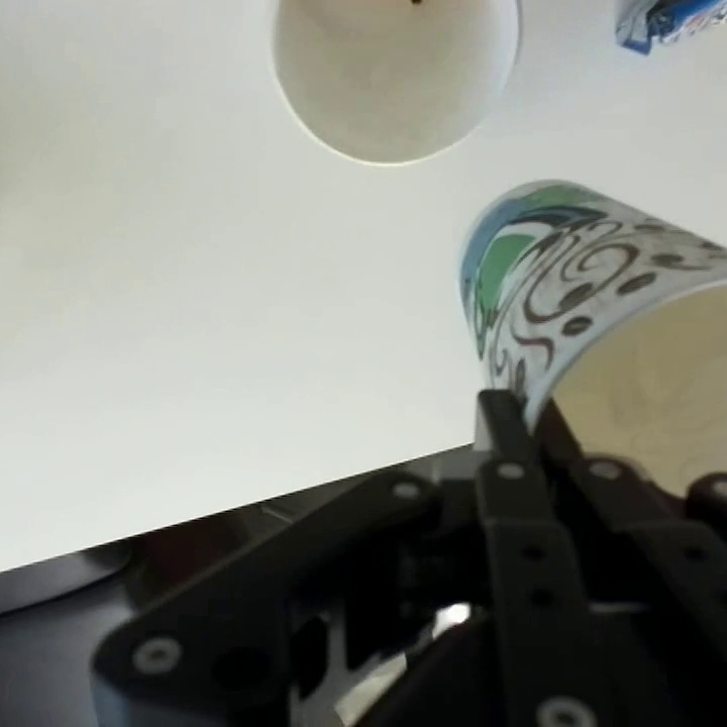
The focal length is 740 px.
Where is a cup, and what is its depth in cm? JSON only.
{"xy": [392, 67], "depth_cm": 33.1}
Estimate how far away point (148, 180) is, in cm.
39.0
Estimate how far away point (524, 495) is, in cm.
12.0
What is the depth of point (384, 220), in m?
0.425
